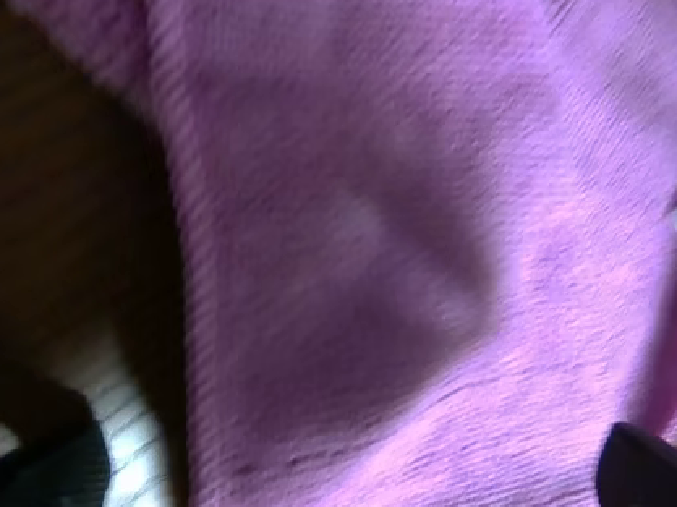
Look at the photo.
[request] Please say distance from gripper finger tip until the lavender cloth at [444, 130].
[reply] 0.067 meters
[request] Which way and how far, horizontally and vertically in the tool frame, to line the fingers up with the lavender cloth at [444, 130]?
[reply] right by 0.021 meters, then up by 0.048 meters
